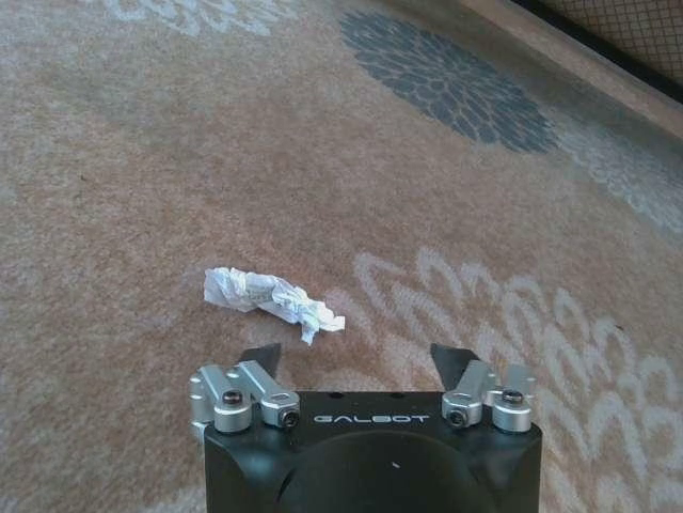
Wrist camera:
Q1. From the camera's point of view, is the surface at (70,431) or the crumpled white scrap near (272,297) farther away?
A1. The crumpled white scrap near (272,297).

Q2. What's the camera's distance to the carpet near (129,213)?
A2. 247mm.

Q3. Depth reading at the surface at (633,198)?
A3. 592mm.

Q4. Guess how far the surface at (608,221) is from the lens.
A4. 507mm.

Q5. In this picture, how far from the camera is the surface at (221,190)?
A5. 289mm.

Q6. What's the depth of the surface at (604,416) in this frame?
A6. 286mm.

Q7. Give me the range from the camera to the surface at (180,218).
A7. 259mm.

